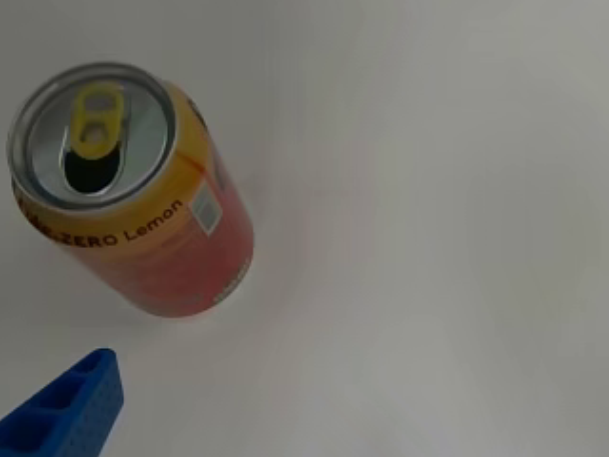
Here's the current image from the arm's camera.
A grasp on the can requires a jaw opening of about 63 mm.
